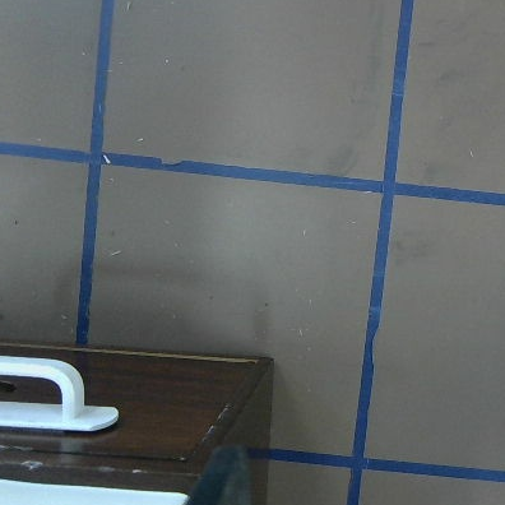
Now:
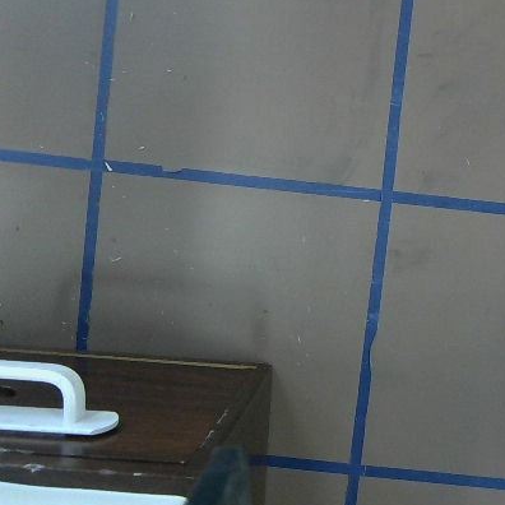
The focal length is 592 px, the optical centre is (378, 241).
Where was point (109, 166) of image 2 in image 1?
[107, 158]
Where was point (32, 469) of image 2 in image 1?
[30, 467]
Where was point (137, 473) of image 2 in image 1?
[136, 470]
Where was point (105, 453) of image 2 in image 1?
[104, 449]
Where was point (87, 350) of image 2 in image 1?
[87, 344]
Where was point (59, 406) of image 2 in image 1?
[58, 401]
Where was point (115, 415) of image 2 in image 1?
[114, 410]
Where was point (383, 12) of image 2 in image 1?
[384, 0]
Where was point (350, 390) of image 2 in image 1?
[352, 384]
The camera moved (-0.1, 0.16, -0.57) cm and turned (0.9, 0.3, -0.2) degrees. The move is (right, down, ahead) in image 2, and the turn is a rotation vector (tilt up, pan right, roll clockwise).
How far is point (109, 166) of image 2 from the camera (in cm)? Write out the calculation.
Same point in image 1: (107, 158)
Lens distortion: small
With the camera's turn undone = (107, 158) rotated by (-0.9, -0.3, 0.2) degrees = (104, 166)
Shift in x = 104 − 109 = -5 px, too small to triangulate
Depth by eye ≈ 49.6 cm
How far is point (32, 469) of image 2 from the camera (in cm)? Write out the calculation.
Same point in image 1: (30, 467)
Lens distortion: small
With the camera's turn undone = (30, 467) rotated by (-0.9, -0.3, 0.2) degrees = (23, 477)
Shift in x = 23 − 32 = -9 px, too small to triangulate
Depth by eye ≈ 29.7 cm
